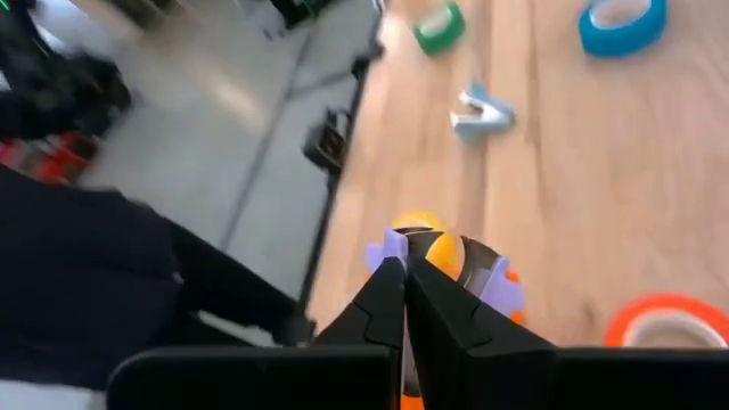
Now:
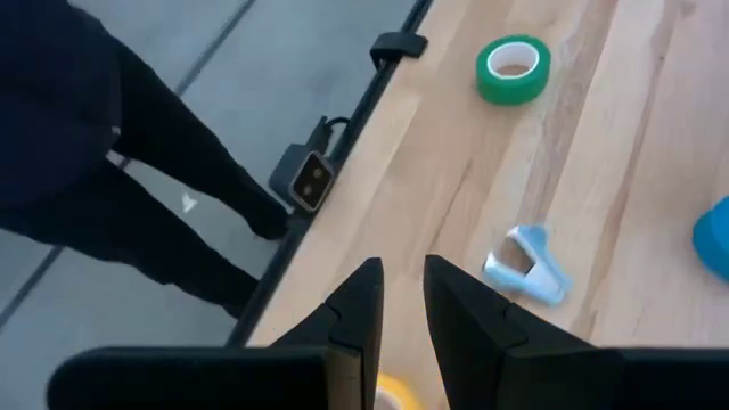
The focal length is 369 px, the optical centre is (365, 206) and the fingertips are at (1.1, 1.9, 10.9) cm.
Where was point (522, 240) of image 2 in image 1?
[471, 99]
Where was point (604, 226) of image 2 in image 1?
[526, 67]
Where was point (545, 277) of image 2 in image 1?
[493, 112]
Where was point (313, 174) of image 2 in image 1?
[331, 139]
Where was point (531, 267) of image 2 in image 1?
[482, 110]
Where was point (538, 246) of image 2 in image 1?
[482, 96]
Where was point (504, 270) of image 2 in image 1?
[465, 120]
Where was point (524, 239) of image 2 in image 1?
[472, 98]
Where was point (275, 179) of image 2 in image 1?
[306, 147]
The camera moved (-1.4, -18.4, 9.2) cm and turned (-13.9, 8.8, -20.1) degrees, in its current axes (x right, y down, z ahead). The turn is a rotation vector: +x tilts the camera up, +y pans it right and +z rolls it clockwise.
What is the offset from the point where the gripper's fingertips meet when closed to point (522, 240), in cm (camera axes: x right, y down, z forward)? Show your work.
Match in image 1: (471, 99)
Lens distortion: small
With the camera's turn undone = (471, 99) rotated by (13.9, -8.8, 20.1) degrees = (467, 39)
Shift in y = 39 - 240 = -201 px
Pixels from centre = 39 - 206 = -167 px
Depth = (focal length * move down - pixels from centre * move ahead) / shift = (369 * (-18.4) - (-167) * 9.2) / (-201) = (-6789.6 - (-1536.4)) / (-201) = -5253.2 / (-201) = 26.1 cm
Right of the camera = (x - centre x) * depth / focal length = (522 - 365) * 26.1 / 369 = 11.1 cm
Down from the camera = (y - centre y) * depth / focal length = (240 - 206) * 26.1 / 369 = 2.4 cm
From the fingertips = (right, down, depth) - fingertips = (11.1, 2.4, 26.1) - (1.1, 1.9, 10.9) = (10.0, 0.5, 15.2) cm
Would the fingertips close on that exact spot? no
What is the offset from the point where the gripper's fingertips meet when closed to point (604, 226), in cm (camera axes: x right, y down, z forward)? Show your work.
Match in image 1: (526, 67)
Lens distortion: small
With the camera's turn undone = (526, 67) rotated by (13.9, -8.8, 20.1) degrees = (531, 28)
Shift in y = 28 - 226 = -198 px
Pixels from centre = 28 - 206 = -178 px
Depth = (focal length * move down - pixels from centre * move ahead) / shift = (369 * (-18.4) - (-178) * 9.2) / (-198) = (-6789.6 - (-1637.6)) / (-198) = -5152 / (-198) = 26.0 cm
Right of the camera ~ 17.0 cm
Down from the camera ~ 1.4 cm
From the fingertips = (right, down, depth) - fingertips = (17.0, 1.4, 26.0) - (1.1, 1.9, 10.9) = (15.9, -0.5, 15.1) cm
Would the fingertips close on that exact spot? no
